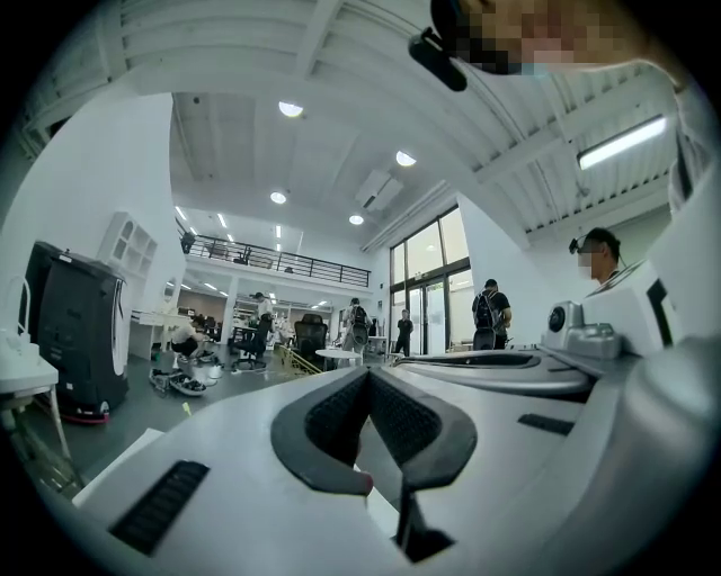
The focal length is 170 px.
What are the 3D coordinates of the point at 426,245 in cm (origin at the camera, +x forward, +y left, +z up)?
(494.2, -183.2, 123.2)

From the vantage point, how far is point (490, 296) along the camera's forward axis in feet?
6.437

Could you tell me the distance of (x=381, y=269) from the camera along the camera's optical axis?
6.393 metres

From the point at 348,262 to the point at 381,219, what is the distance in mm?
2045

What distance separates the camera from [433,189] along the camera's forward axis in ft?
12.714

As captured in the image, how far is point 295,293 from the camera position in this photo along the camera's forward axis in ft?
18.848

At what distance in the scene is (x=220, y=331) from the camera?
14.318 feet

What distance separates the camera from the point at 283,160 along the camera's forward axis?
12.318 feet

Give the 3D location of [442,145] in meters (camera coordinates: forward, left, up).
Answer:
(1.095, -0.626, 1.162)

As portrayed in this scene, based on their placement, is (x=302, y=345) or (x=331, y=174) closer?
(x=302, y=345)

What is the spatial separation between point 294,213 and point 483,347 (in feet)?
20.990

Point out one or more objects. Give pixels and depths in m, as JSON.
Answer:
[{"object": "balcony railing", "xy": [276, 262], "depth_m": 5.532}]

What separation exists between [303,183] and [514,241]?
5483mm

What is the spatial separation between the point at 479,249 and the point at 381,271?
12.213 feet

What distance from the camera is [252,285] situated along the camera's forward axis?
5106 millimetres

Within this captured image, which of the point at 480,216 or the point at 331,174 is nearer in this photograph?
the point at 480,216

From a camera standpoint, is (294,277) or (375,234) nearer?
(294,277)

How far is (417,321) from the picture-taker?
4821mm
